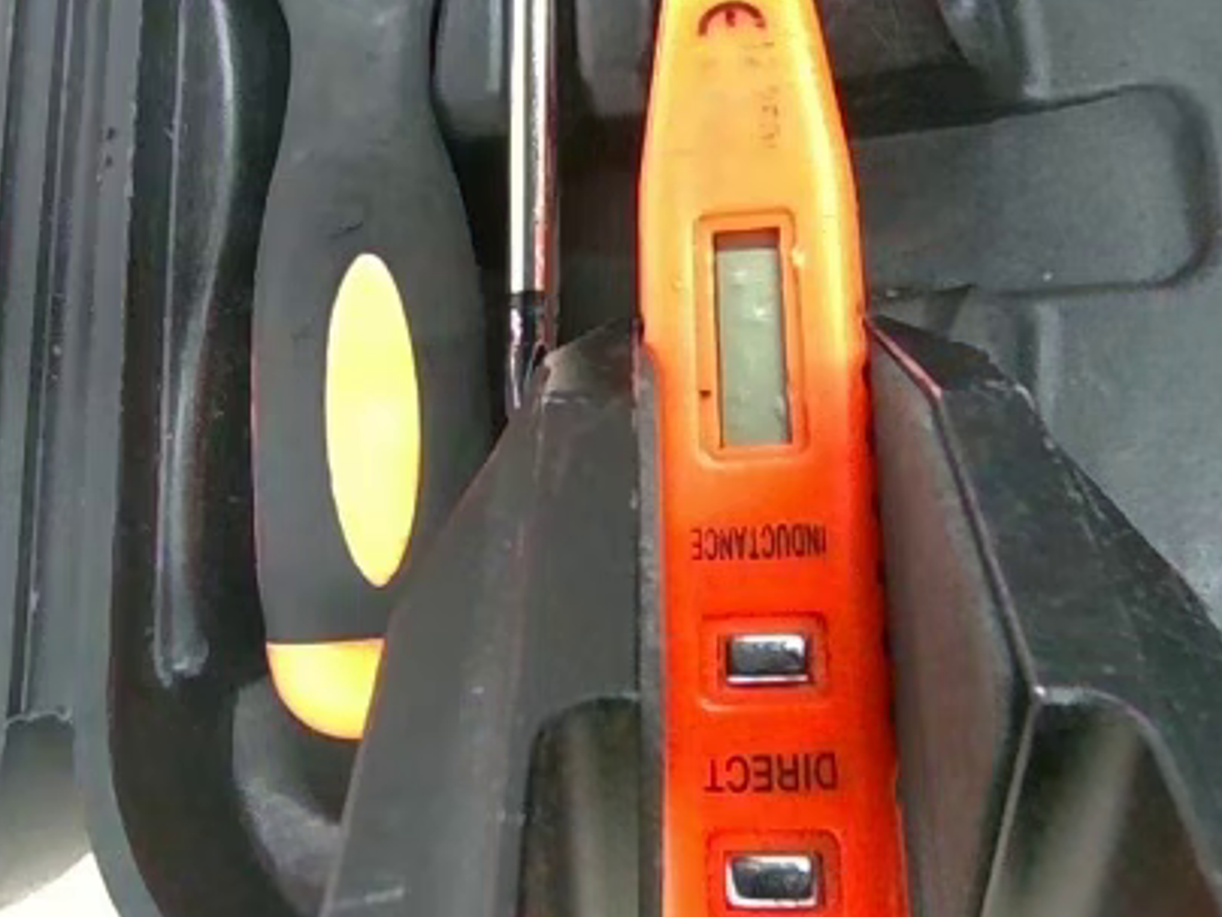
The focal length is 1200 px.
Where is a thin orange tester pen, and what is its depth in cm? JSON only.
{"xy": [733, 170], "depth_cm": 9.5}
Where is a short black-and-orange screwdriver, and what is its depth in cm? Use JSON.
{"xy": [343, 446], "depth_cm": 11.0}
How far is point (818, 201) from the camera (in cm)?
9.4
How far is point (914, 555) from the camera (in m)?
0.076
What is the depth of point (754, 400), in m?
0.089
